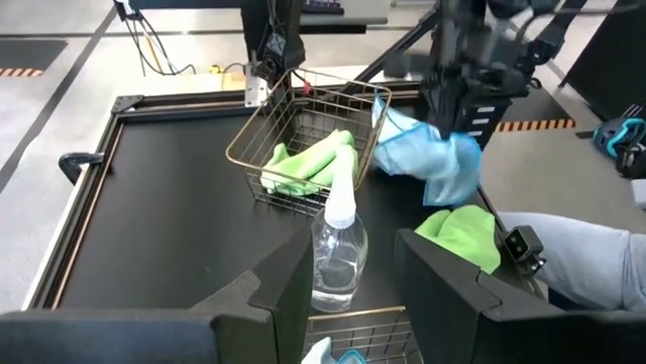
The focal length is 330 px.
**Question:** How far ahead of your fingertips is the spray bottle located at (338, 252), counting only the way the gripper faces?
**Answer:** 230 mm

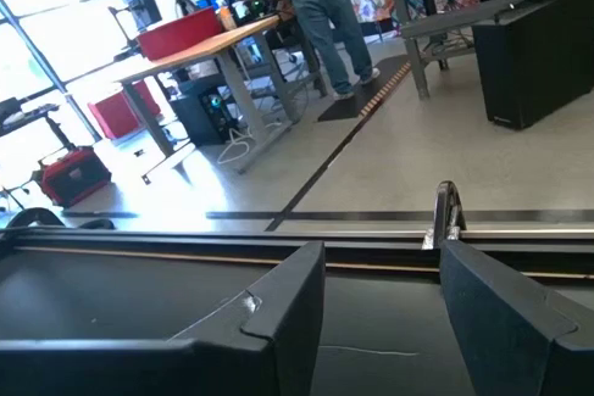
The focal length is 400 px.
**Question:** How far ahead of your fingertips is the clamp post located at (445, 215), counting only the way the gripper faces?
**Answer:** 177 mm

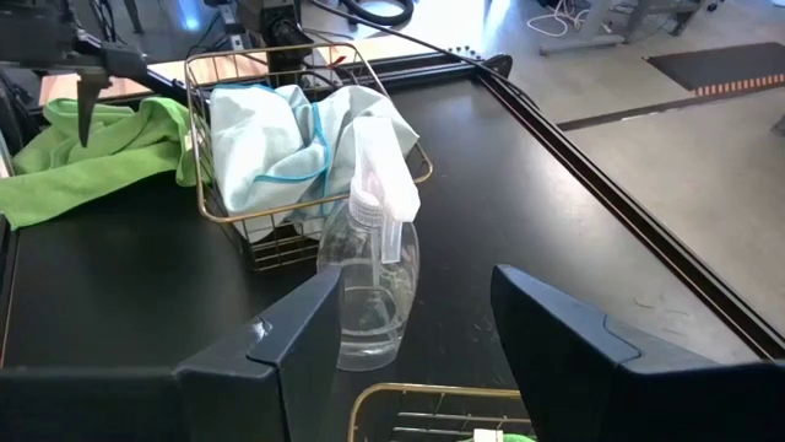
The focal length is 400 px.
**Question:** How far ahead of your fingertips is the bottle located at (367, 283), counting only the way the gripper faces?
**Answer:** 163 mm

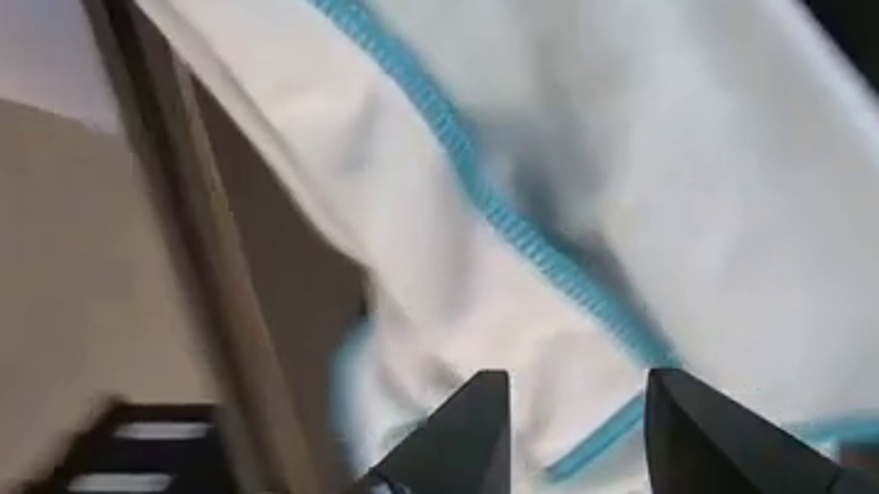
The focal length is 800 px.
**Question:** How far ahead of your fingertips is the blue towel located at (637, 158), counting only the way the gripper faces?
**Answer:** 72 mm

